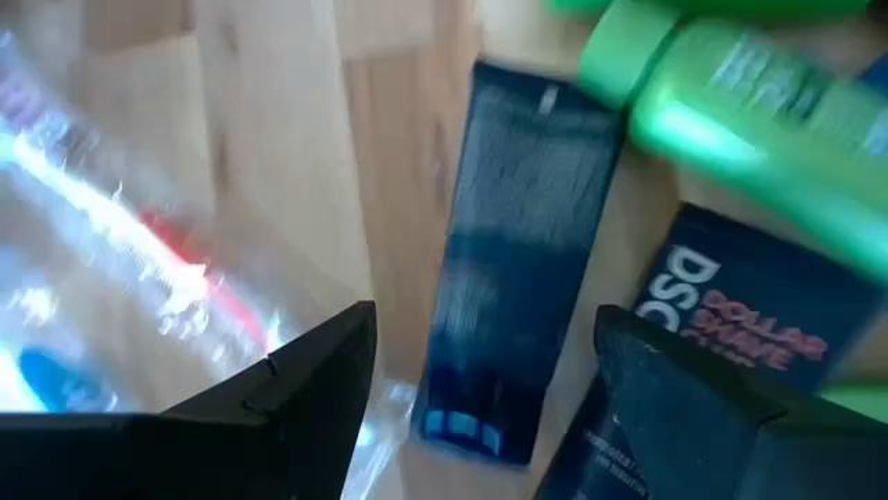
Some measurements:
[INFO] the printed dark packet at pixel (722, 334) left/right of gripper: right
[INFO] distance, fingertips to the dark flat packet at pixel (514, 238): 0.025 m
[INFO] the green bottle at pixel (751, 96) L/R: right
